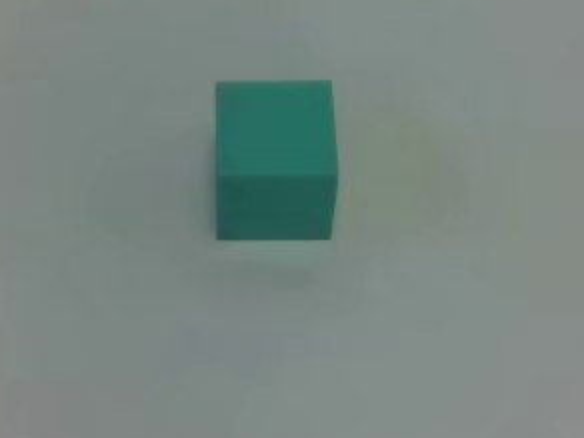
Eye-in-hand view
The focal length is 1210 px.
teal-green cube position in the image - <273, 163>
